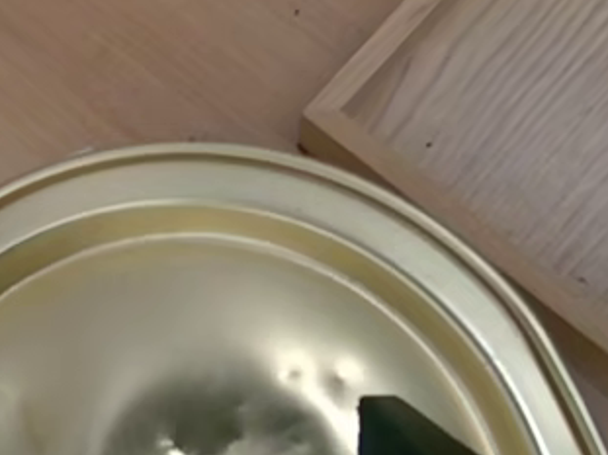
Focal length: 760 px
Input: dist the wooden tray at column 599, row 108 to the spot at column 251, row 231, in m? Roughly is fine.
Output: They're about 0.13 metres apart.
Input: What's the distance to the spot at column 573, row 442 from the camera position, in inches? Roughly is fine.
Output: I'd estimate 6 inches.
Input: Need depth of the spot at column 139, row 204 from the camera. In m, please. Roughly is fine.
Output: I'd estimate 0.16 metres.
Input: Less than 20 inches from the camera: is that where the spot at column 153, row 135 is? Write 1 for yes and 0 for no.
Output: 1
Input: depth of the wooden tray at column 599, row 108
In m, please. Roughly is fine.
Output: About 0.24 metres from the camera.
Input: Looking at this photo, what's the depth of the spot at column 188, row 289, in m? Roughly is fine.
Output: 0.16 metres.
